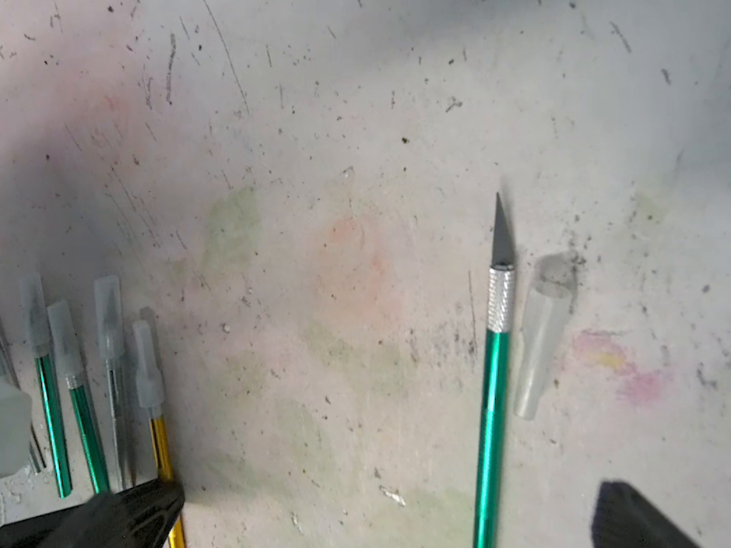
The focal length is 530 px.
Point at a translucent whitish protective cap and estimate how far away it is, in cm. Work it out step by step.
Location: (551, 292)
Edge pixels: (520, 417), (561, 253)
Apparent size = sqrt((561 - 520)^2 + (417 - 253)^2) = 169 px
Actual size: about 5.3 cm
Distance = focal length * actual size / apparent size = 530 * 5.3 / 169 = 16.6 cm
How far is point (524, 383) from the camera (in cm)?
17.4
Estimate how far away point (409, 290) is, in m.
0.195
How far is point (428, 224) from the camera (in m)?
0.186
